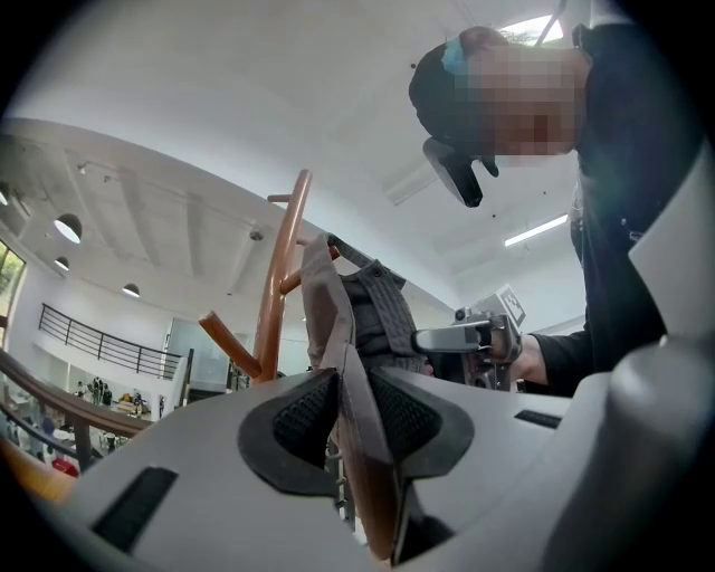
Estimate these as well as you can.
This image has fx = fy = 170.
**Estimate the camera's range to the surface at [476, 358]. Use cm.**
About 14.9 cm from the camera.

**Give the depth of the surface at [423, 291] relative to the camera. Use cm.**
Close to 190.0 cm.

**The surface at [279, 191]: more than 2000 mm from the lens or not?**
No

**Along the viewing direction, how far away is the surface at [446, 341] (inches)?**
Maybe 6.1 in.

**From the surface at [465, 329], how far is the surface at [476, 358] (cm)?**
My estimate is 3.8 cm.

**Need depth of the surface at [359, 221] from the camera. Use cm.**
134.9 cm, roughly.

